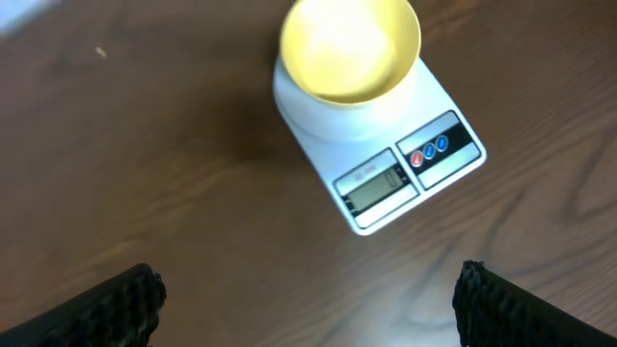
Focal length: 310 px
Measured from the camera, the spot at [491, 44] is 34 centimeters away.
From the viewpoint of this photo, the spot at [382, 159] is 31 centimeters away.
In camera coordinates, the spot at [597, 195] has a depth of 30 centimeters.
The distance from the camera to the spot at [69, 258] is 34 centimeters.
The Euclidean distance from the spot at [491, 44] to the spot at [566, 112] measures 10 centimeters.
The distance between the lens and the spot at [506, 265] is 30 centimeters.
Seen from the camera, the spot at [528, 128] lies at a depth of 32 centimeters.
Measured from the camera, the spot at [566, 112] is 32 centimeters away.
